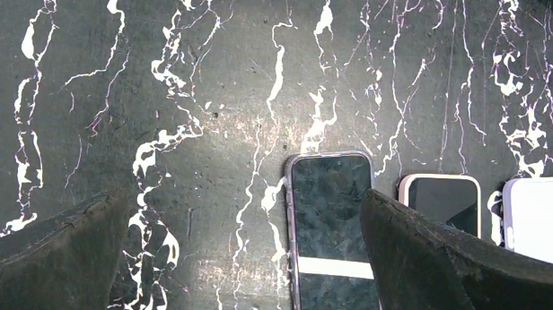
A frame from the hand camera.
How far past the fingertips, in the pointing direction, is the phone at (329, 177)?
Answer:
About 4.2 inches.
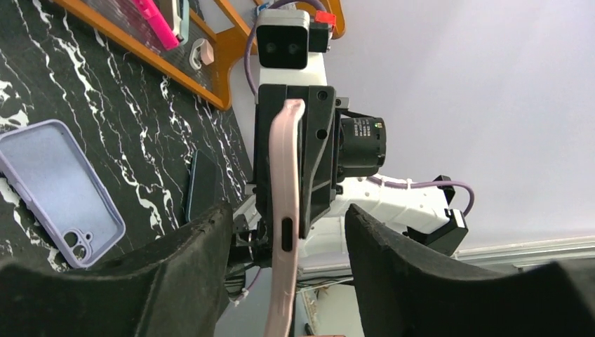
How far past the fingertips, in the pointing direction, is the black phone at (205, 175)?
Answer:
About 10.9 inches.
